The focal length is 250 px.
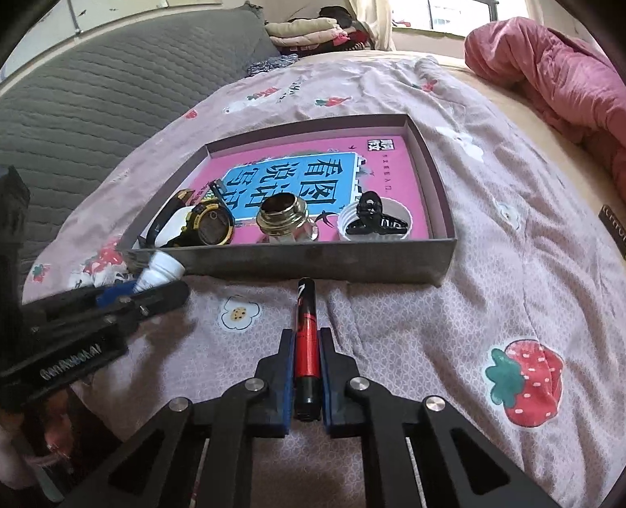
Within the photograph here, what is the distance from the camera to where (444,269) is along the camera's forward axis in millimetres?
134

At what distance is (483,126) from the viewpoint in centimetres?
26.6

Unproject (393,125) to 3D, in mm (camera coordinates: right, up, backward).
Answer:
(102, 166, -274)

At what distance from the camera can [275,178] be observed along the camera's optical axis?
259 millimetres

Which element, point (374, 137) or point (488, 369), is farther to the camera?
point (374, 137)

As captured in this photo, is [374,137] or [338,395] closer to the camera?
[338,395]

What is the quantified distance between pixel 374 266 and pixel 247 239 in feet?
0.36

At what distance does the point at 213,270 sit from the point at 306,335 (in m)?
0.10

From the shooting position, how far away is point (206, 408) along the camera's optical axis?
0.200 feet

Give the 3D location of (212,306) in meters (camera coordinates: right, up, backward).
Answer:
(-0.079, -0.040, -0.178)

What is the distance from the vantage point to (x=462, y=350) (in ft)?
0.35

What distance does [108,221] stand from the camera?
31.2 centimetres

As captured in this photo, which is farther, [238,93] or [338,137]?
[238,93]

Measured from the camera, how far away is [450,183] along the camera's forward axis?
0.667 ft

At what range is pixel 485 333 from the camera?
10.8 cm

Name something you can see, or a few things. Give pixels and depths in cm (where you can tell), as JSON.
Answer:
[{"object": "grey quilted headboard", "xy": [89, 104]}, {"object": "box", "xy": [310, 265], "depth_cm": 15.4}, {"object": "pink strawberry-print bedsheet", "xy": [471, 313], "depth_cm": 11.9}]

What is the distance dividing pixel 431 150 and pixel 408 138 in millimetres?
32

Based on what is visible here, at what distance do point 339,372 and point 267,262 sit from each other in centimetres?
9.4
